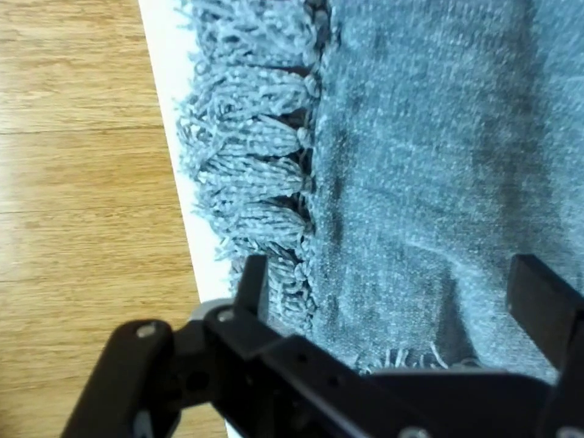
How much is the distance from the spot at pixel [472, 42] to the spot at pixel [286, 78]?
A: 0.099m B: 0.058m
=> A
I'd like the distance from the camera to the spot at pixel [146, 140].
A: 2.674m B: 0.756m C: 5.028m D: 1.422m
=> B
Find the depth of the spot at pixel [472, 42].
A: 0.395m B: 0.227m
=> B
Now determine: the spot at pixel [442, 402] or the spot at pixel [404, 348], which is farther from the camera?
A: the spot at pixel [404, 348] B: the spot at pixel [442, 402]
=> A
How far off is the spot at pixel [26, 57] from the spot at pixel [404, 348]?
A: 0.694m B: 0.323m
=> A
What's the depth of the spot at pixel [26, 57] in this frame?
A: 1.042m B: 0.688m
=> B
Straight-line distance, the spot at pixel [442, 402] to the spot at pixel [146, 140]?
A: 2.729m B: 1.423m C: 0.742m D: 0.387m
=> C
